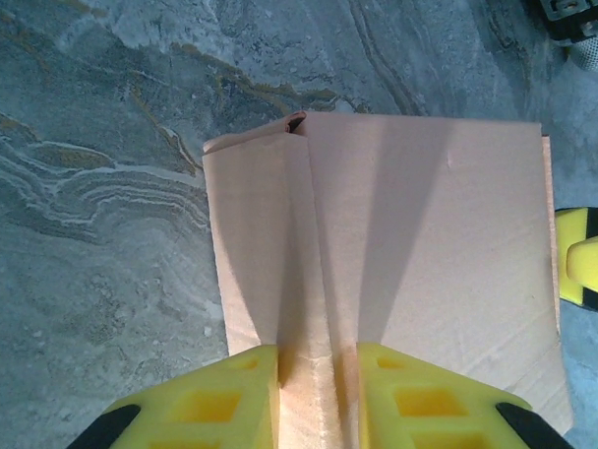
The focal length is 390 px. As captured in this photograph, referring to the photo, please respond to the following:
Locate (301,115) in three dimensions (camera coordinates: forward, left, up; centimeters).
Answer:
(8.4, -0.1, 2.4)

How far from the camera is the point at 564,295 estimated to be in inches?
8.84

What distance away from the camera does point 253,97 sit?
0.122 meters

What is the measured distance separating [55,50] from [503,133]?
14.4cm

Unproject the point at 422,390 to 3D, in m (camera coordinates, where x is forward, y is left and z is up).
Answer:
(0.070, -0.023, -0.030)

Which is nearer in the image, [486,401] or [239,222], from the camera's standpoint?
[486,401]

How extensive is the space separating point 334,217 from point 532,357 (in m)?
0.126

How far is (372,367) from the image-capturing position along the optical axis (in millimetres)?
76

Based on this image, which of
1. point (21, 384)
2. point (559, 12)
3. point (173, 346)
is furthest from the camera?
point (559, 12)

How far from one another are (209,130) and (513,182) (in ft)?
0.379

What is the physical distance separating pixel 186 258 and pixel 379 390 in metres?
0.064

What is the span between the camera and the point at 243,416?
62mm

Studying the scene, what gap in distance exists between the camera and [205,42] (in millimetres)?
111

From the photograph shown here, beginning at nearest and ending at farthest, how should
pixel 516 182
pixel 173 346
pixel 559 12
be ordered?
pixel 173 346, pixel 516 182, pixel 559 12

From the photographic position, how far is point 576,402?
0.340 m

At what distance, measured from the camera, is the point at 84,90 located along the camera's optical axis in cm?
9.2

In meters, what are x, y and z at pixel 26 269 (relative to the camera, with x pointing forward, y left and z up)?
(0.085, 0.059, -0.010)

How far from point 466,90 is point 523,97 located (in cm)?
8.6

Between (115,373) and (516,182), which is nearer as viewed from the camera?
(115,373)

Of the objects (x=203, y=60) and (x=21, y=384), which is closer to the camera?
(x=21, y=384)

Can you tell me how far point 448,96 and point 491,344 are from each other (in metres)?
0.127

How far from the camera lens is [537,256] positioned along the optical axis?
16.1 centimetres

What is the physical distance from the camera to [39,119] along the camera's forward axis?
86mm
